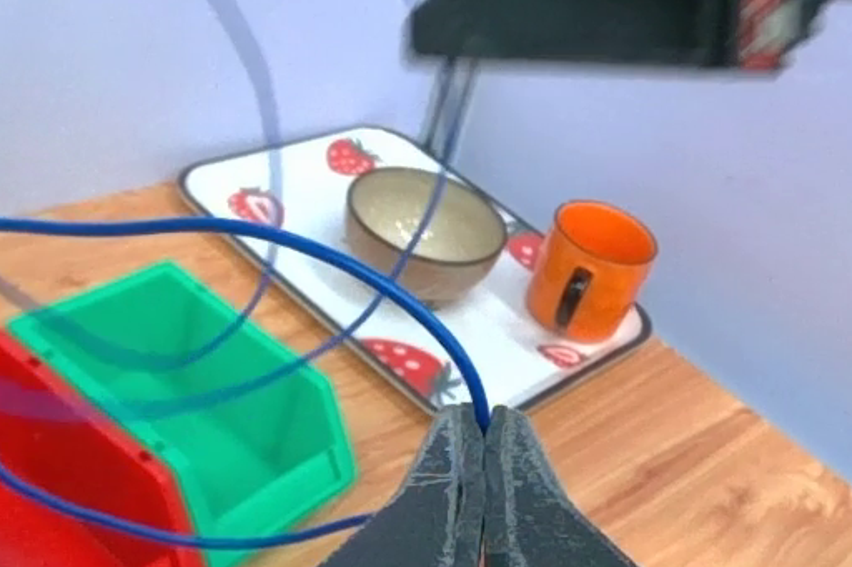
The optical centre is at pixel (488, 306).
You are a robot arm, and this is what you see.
With the camera at the origin and axes x right, y down, z forward, what are the coordinates of the orange cup in cm? -> [9.4, -4.7, 89.2]
